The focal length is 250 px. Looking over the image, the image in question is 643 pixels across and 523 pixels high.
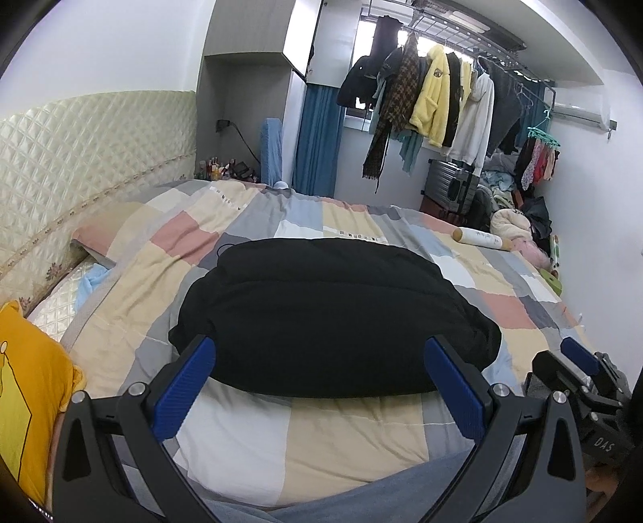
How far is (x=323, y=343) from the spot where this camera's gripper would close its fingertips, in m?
0.180

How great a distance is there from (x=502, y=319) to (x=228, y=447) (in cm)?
75.0

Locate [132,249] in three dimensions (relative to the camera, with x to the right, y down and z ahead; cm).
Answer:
(-48.1, -4.0, 50.7)

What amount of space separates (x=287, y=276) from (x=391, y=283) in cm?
16.4

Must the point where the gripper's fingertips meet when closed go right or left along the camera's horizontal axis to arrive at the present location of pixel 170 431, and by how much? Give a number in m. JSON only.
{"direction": "left", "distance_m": 0.051}

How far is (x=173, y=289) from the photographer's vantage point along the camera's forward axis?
47.8cm

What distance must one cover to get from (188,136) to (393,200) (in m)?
2.066

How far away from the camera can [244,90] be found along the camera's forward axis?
1251 millimetres

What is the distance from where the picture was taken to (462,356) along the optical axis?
32.5cm

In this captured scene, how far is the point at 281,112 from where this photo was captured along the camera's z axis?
133.1 centimetres

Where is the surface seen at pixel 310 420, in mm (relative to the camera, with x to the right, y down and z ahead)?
(-12, 232, 319)

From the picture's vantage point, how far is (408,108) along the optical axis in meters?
1.155

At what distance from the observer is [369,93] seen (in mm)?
1526

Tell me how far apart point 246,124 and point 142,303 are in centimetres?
137.1

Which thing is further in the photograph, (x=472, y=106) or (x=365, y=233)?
(x=472, y=106)

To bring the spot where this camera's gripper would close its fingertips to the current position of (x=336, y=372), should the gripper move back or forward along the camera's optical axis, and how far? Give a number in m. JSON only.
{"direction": "forward", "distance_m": 0.165}

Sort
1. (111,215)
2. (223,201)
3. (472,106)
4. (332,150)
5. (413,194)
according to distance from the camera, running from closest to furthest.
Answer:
1. (111,215)
2. (223,201)
3. (472,106)
4. (332,150)
5. (413,194)

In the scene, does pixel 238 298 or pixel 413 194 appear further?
pixel 413 194

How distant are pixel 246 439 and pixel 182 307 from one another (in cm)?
20.6

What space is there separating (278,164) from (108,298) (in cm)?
124.9

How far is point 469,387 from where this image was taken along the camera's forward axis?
6.8 cm

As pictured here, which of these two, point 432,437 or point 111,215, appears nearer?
point 432,437

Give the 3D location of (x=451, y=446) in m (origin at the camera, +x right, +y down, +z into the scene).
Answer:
(0.220, 0.301, 0.282)

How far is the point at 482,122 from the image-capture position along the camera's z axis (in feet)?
3.759

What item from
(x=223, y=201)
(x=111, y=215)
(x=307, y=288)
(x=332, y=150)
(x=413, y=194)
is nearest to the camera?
(x=307, y=288)

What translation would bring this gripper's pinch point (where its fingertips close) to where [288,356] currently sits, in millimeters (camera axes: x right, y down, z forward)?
(-37, 77, 156)

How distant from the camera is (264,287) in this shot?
336 millimetres
